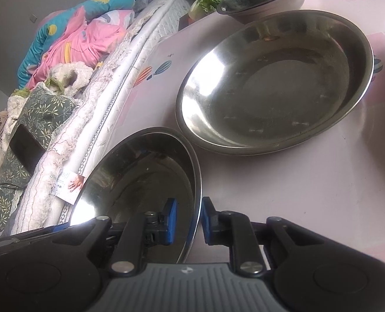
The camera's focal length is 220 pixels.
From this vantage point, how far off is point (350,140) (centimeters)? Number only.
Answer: 12.8
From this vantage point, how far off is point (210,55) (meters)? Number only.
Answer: 0.248
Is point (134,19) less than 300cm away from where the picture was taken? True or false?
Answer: True
